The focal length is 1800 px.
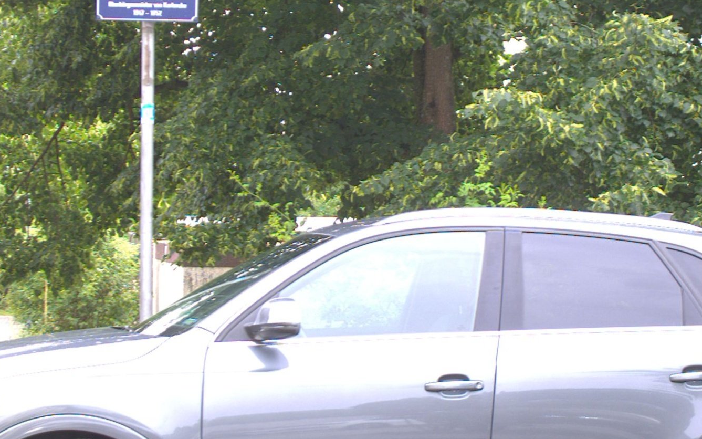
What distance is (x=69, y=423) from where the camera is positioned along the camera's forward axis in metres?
6.22

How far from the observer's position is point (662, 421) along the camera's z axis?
6497 millimetres

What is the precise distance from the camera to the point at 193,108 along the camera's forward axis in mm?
14492

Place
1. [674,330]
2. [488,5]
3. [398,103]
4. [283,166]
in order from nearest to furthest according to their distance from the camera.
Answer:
[674,330] → [488,5] → [283,166] → [398,103]

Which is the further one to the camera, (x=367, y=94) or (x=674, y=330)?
(x=367, y=94)

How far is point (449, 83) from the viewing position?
42.4 feet

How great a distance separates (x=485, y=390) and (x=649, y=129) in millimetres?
4131

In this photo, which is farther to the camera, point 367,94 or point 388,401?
point 367,94

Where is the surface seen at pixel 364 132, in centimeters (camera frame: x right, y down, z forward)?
(9, -63, 1313)

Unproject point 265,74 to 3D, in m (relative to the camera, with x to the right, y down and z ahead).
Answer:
(-0.59, -0.99, 12.41)

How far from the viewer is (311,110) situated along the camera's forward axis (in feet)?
40.2

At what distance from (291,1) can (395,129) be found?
174 centimetres

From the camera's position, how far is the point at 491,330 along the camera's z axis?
258 inches

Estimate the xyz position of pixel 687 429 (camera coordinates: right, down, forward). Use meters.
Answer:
(1.21, 0.75, 6.52)

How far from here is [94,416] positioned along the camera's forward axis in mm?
6211

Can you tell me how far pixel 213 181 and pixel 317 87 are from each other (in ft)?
3.16

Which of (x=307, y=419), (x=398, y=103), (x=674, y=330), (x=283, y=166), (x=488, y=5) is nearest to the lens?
(x=307, y=419)

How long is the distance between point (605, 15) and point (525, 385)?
5.39 metres

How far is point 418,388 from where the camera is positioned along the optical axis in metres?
6.39

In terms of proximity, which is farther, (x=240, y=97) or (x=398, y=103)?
(x=398, y=103)

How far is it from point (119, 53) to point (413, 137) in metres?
2.72

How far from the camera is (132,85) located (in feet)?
45.5

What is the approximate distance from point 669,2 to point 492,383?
16.8 ft
